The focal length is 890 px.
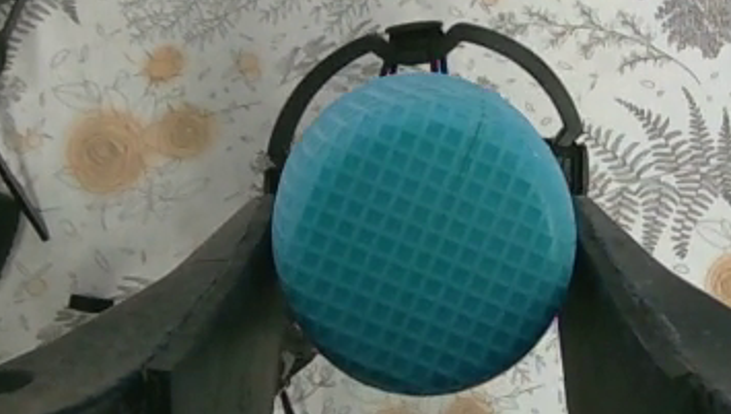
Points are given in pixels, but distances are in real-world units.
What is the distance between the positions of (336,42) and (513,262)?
1.314 ft

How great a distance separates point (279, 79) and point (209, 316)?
41.1cm

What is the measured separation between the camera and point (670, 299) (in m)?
0.095

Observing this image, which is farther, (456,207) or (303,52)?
(303,52)

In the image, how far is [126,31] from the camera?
1.607ft

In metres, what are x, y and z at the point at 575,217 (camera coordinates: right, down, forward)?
(0.030, 0.001, 0.124)

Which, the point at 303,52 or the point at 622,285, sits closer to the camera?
the point at 622,285

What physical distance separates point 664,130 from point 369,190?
440mm

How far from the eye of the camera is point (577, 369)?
120 mm

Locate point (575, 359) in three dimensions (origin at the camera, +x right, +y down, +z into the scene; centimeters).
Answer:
(2.9, 2.0, 12.2)

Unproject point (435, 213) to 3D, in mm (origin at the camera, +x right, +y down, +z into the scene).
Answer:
(9, 1, 114)

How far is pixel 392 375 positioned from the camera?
12.0 centimetres

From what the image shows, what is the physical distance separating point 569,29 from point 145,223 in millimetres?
263

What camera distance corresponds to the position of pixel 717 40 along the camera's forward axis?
52.0cm

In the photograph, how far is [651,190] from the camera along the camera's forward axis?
1.680 ft

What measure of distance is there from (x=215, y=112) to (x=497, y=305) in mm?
394

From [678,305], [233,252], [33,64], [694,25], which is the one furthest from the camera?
[694,25]

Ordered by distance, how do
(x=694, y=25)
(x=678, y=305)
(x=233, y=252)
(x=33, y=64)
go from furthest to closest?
1. (x=694, y=25)
2. (x=33, y=64)
3. (x=233, y=252)
4. (x=678, y=305)

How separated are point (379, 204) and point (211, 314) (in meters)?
0.028

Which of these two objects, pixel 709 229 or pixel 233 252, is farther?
pixel 709 229

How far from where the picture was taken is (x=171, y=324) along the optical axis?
9.3 cm

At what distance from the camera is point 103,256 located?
48.3 centimetres

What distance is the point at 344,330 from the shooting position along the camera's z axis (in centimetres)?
11.8
